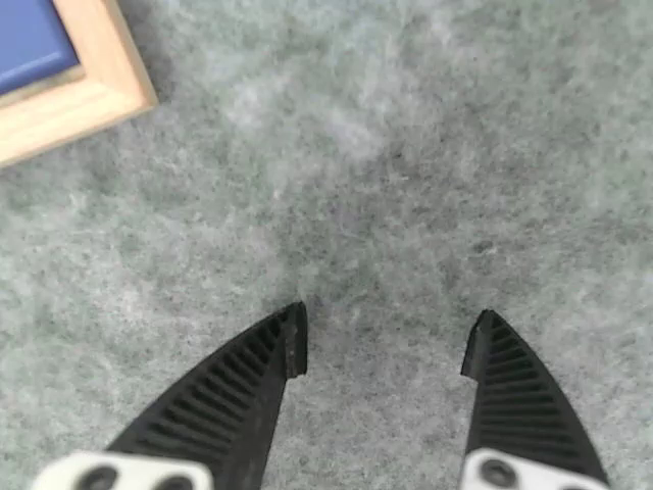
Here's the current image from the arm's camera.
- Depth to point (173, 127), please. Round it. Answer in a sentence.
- I'd say 11 centimeters.
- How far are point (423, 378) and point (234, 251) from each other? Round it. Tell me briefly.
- Around 6 centimeters, point to point.
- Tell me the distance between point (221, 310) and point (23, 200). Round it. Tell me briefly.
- Around 5 centimeters.
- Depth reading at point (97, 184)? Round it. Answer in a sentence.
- I'd say 11 centimeters.
